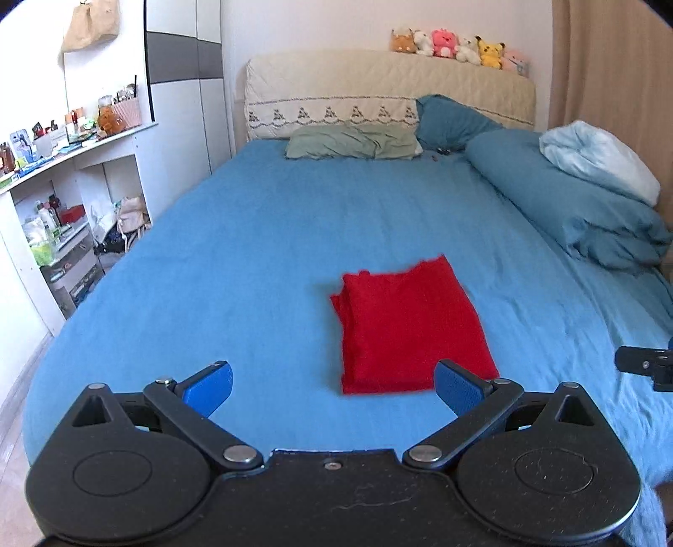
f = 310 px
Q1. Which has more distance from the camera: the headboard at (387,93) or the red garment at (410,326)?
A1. The headboard

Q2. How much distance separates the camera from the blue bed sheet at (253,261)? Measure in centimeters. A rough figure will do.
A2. 65 cm

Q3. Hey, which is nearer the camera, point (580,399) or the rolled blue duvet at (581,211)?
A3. Point (580,399)

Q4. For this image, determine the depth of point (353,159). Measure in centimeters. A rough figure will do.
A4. 132 cm

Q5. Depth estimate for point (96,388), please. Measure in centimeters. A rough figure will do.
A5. 8 cm

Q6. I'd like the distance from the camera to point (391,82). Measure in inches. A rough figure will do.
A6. 58 in

